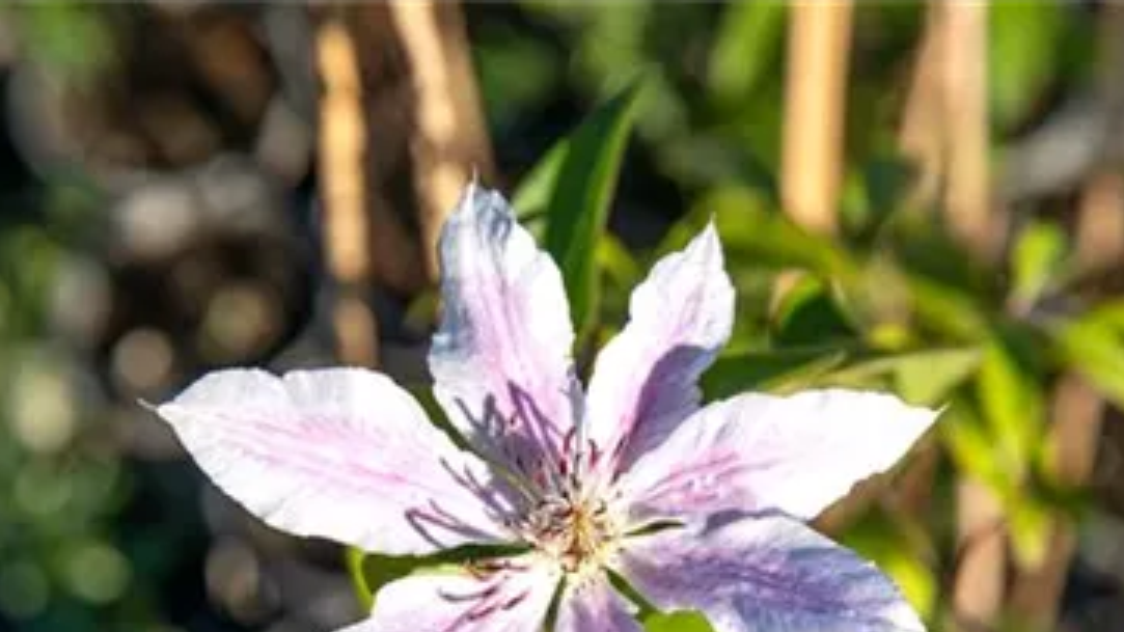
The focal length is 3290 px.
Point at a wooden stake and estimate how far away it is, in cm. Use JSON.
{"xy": [344, 191], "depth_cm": 74.4}
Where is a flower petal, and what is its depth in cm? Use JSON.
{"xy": [337, 459], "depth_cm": 57.7}
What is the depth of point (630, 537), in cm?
59.5
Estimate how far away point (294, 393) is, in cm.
57.3
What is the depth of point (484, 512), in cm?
59.7
